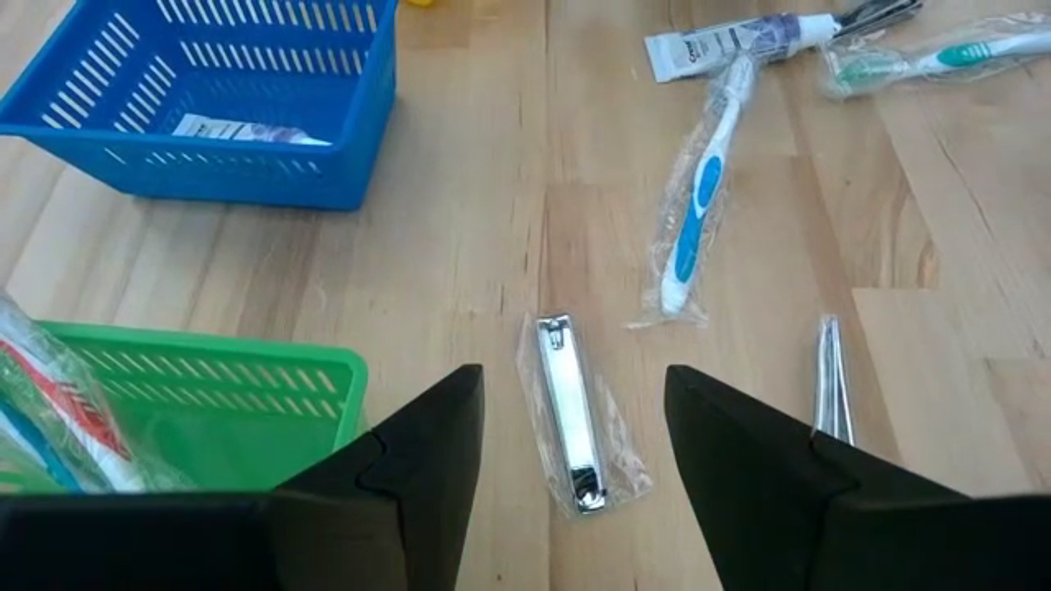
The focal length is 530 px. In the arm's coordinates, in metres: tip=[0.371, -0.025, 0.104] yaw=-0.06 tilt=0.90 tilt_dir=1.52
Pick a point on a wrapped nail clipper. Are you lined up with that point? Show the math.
Wrapped nail clipper: pixel (569, 430)
Going straight down, the gripper lands at: (562, 499)
Gap right in the picture: about 0.004 m
Gap up in the picture: about 0.024 m
Picture right, in the arm's axes = (cos(yaw), sin(yaw)) = (cos(-0.06), sin(-0.06)) = (0.998, -0.060)
Picture up, in the arm's axes = (-sin(yaw), cos(yaw)) = (0.060, 0.998)
Move = gap right * picture right + gap up * picture up = 0.004 * (0.998, -0.060) + 0.024 * (0.060, 0.998) = (0.005, 0.024) m
New position = tip + move = (0.371, -0.025) + (0.005, 0.024) = (0.376, -0.001) m
Distance to move = sqrt(0.005^2 + 0.024^2) = 0.025 m
Lined up (within 0.02 m)? 0.025 >= 0.02, so no
